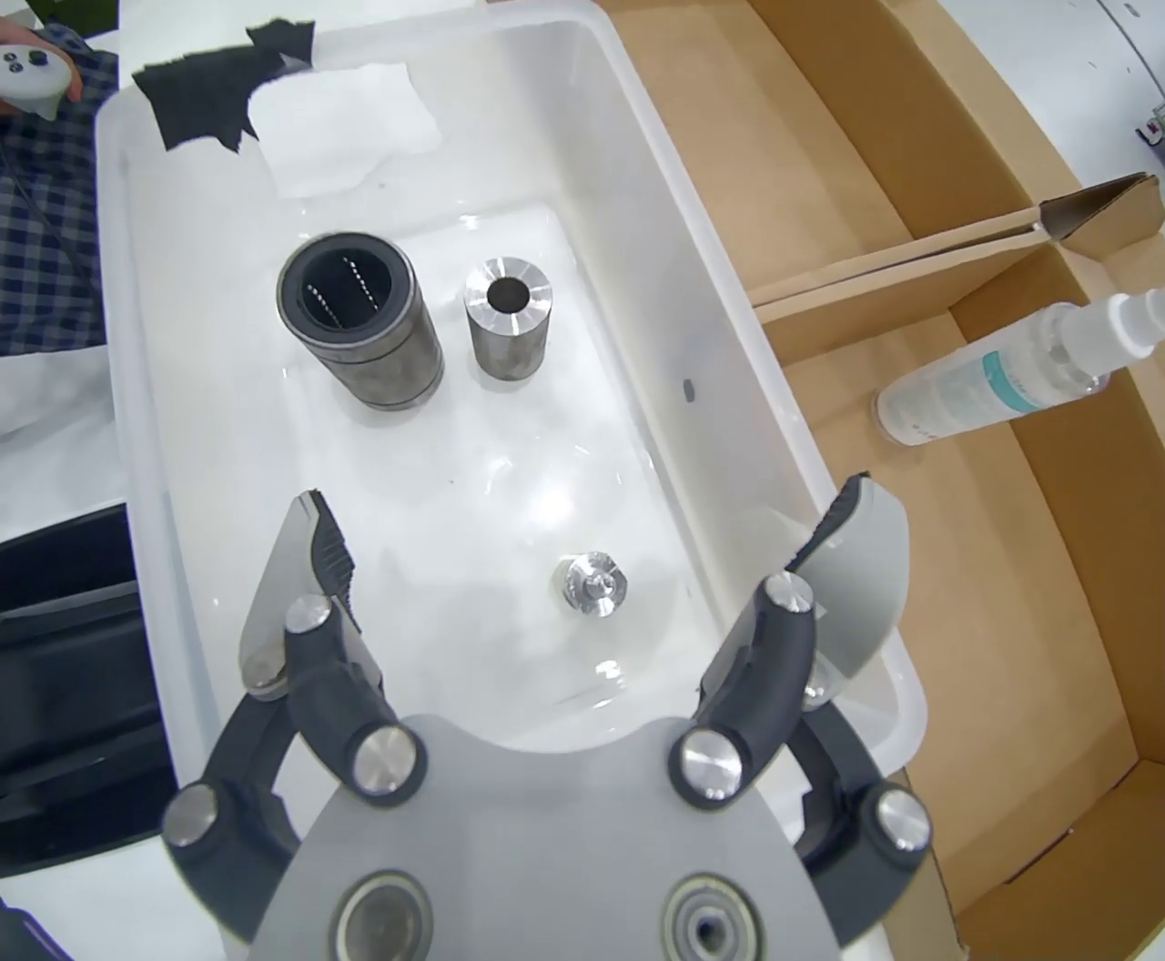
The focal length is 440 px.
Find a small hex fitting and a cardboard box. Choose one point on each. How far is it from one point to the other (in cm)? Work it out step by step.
Small hex fitting: pixel (594, 583), depth ≈ 20.3 cm
Cardboard box: pixel (1003, 564), depth ≈ 23.4 cm
Difference across the image ≈ 24.1 cm
Depth difference = 23.4 − 20.3 = 3.1 cm
Distance = √(difference across the image² + depth difference²) = √(24.1² + 3.1²) = 24.3 cm
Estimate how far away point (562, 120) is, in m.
0.206
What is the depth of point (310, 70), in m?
0.156
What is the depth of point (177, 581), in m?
0.114
